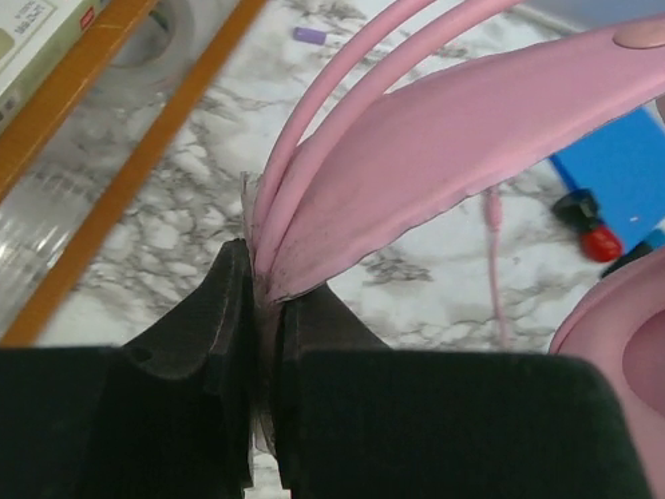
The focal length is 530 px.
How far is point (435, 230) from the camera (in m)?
0.527
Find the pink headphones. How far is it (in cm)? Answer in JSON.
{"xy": [392, 158], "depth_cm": 11.0}
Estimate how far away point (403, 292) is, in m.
0.502
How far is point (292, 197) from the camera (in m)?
0.112
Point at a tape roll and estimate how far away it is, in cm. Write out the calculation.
Location: (154, 58)
Edges: (114, 107), (192, 14)
Span in the image = √((192 − 114)² + (107 − 14)²) = 121 px
Actual span ≈ 10.2 cm
Distance from the camera = focal length × actual span / span in the image = 530 × 10.2 / 121 = 44.7 cm
